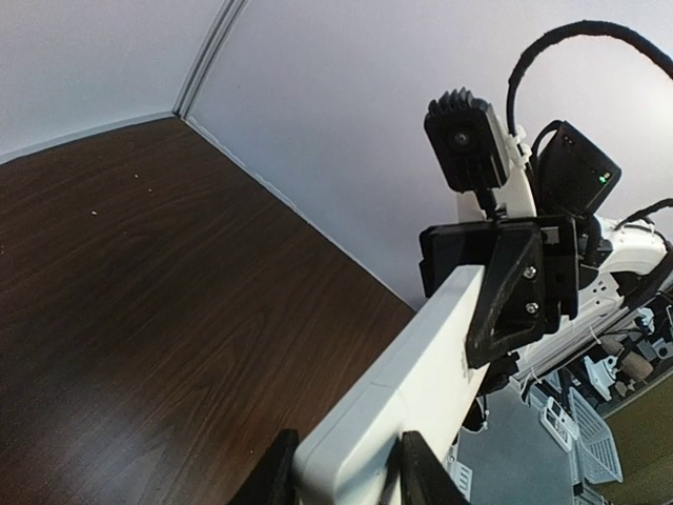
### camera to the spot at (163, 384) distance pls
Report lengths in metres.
~0.315 metres

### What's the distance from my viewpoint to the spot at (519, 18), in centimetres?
~44.6 centimetres

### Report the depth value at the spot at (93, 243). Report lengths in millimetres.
~359 millimetres

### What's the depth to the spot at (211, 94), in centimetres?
~67.4 centimetres

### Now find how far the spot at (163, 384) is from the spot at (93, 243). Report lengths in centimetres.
~19.8 centimetres

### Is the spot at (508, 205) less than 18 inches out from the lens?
yep

